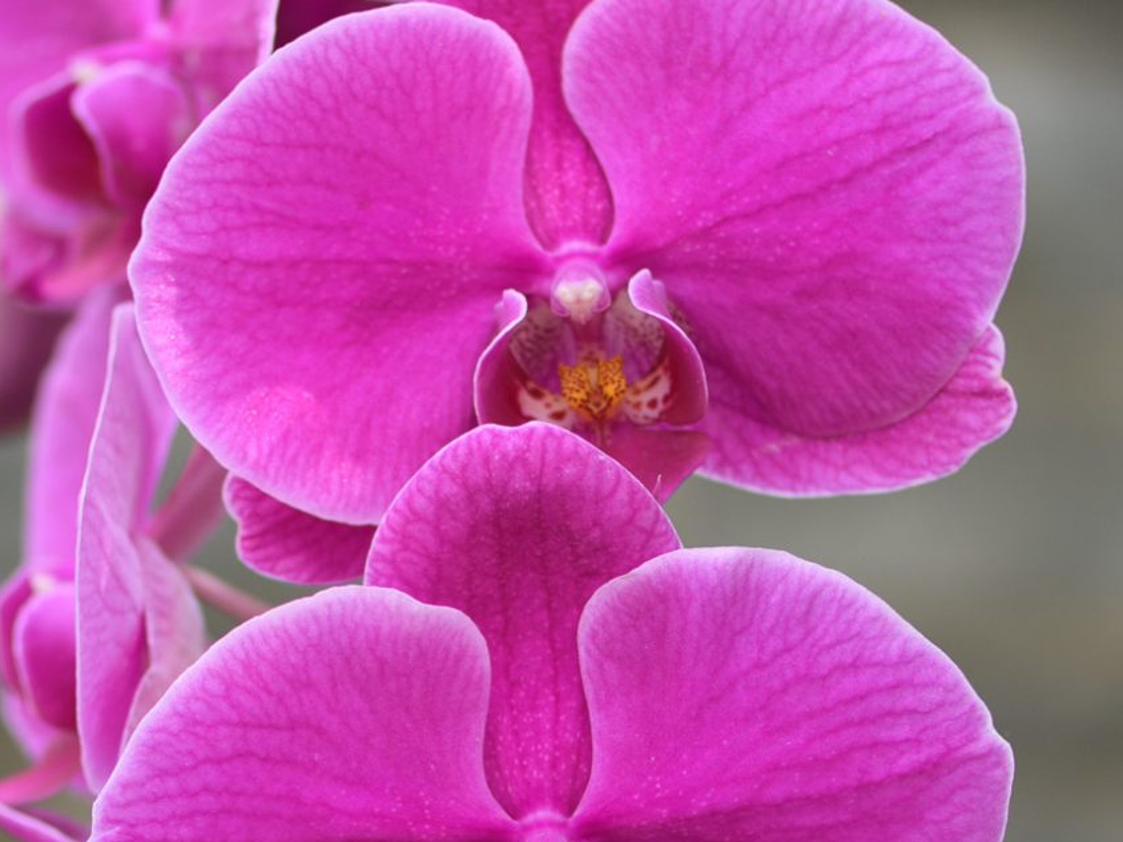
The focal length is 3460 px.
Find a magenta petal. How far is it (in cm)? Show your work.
Position in the image: (339, 252)
Edge pixels: (257, 483), (435, 7)
Size in pixels = sqrt((435 - 257)**2 + (483 - 7)**2) = 508 px
Actual size ~ 4.7 cm
Depth = focal length * actual size / size in pixels = 3460 * 4.7 / 508 = 32.0 cm
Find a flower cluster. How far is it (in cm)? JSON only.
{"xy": [431, 334], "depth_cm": 32.9}
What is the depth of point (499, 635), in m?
0.31
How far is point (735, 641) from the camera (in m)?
0.31
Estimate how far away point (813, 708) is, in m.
0.31
